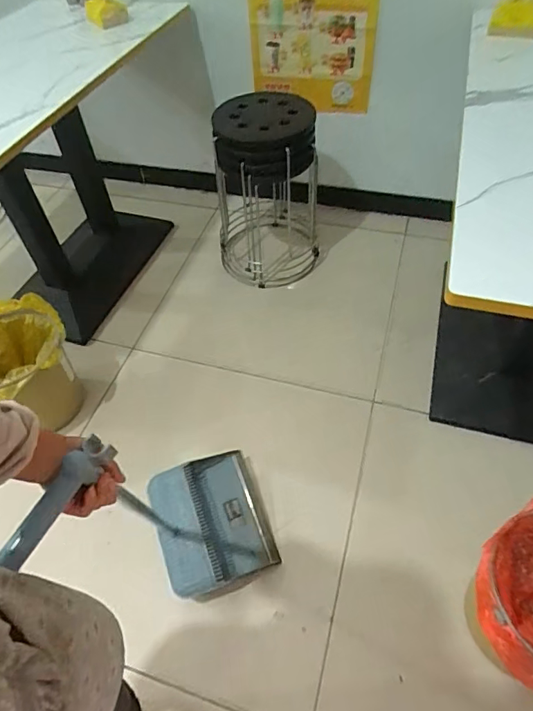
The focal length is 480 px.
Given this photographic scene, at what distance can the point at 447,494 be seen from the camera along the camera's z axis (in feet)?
4.03

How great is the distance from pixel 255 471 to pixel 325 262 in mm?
807

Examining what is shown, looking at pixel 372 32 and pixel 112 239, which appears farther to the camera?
pixel 112 239

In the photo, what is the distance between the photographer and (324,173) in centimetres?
167.9

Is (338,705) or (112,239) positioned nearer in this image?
(338,705)

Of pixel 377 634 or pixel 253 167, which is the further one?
pixel 253 167

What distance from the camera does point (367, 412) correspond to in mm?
1380

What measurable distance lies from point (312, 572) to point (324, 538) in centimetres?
9.1

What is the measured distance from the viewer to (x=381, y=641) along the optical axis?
103.8cm

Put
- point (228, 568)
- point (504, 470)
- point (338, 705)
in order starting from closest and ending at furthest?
point (338, 705) → point (228, 568) → point (504, 470)

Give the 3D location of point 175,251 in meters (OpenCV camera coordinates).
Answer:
(-0.351, -0.401, 1.827)

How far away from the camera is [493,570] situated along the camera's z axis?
34.05 inches

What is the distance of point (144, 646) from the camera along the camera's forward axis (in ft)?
3.37

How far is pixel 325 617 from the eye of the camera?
41.82 inches

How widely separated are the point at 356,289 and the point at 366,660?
106.1 cm

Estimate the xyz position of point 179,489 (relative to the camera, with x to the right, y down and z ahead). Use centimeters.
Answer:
(-20.7, 31.7, 115.2)

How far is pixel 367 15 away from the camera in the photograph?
1.32 metres

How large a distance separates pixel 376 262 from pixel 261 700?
4.182 ft

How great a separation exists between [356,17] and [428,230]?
0.72 meters

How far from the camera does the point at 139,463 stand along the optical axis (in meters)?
1.37

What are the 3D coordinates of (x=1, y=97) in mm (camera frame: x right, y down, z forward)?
(-660, -640, 1149)

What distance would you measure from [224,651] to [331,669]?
8.72 inches

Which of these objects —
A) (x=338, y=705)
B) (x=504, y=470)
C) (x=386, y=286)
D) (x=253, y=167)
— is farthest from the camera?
(x=386, y=286)
